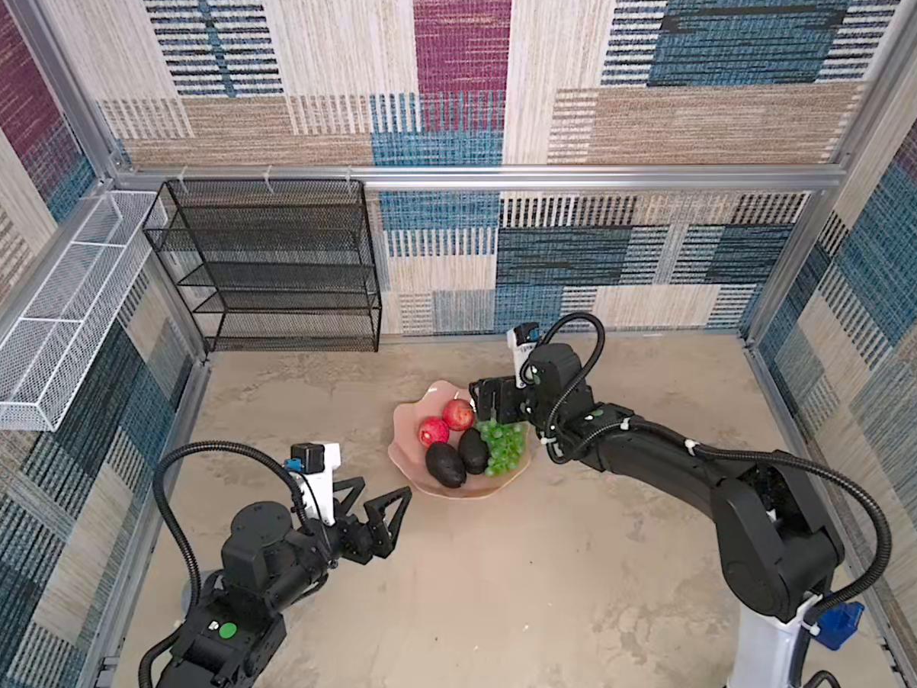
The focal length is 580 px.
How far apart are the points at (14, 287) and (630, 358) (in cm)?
104.1
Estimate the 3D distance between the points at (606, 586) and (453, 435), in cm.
36.3
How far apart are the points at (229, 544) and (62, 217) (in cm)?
62.9
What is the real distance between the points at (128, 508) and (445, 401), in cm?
58.3
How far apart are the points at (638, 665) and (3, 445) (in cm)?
89.6
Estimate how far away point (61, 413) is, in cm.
68.7
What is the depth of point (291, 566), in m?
0.587
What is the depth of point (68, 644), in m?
0.845
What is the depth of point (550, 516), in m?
0.971
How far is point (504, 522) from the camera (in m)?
0.959
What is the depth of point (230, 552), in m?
0.538
